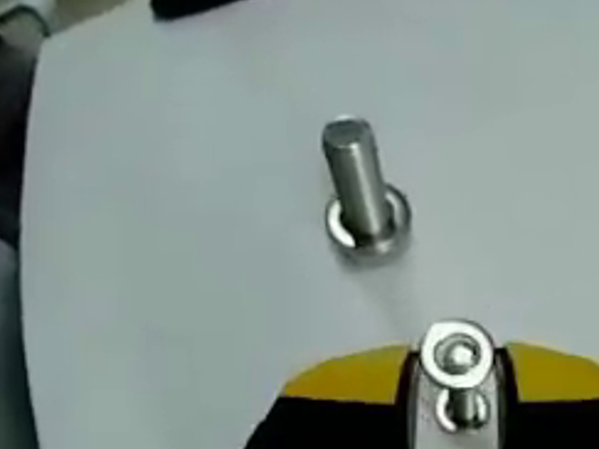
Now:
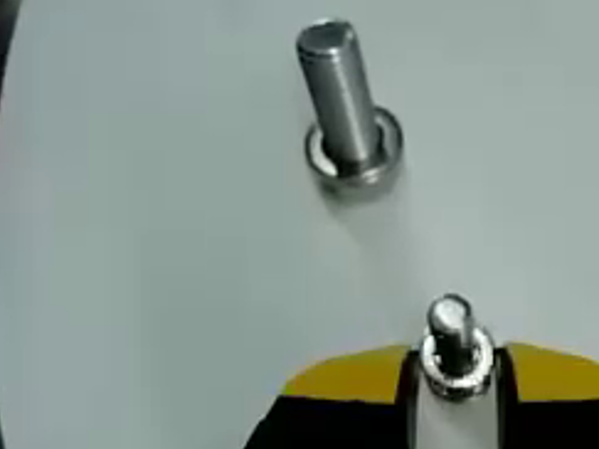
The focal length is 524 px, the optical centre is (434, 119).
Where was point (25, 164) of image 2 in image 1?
[55, 222]
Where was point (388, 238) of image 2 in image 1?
[399, 298]
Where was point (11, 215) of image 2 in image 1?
[43, 271]
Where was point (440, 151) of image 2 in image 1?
[442, 221]
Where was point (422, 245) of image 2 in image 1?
[429, 304]
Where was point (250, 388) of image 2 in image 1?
hidden
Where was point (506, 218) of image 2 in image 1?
[501, 279]
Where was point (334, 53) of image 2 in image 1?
[353, 147]
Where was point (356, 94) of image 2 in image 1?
[371, 179]
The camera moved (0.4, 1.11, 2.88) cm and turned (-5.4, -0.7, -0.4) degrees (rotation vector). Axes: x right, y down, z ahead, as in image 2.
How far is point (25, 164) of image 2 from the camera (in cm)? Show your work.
Same point in image 1: (55, 222)
Lens distortion: too large to triangulate
Depth ≈ 21.5 cm
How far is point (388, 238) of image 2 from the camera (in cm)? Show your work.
Same point in image 1: (399, 298)
Lens distortion: too large to triangulate
Depth ≈ 18.1 cm
